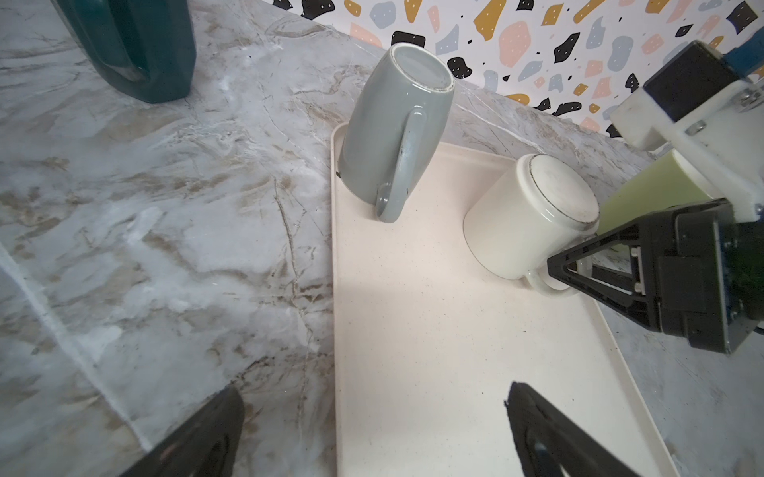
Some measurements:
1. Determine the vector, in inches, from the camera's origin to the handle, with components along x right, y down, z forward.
[6.0, 1.1, 10.0]
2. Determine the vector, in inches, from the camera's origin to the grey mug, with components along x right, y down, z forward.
[0.4, -3.0, 7.7]
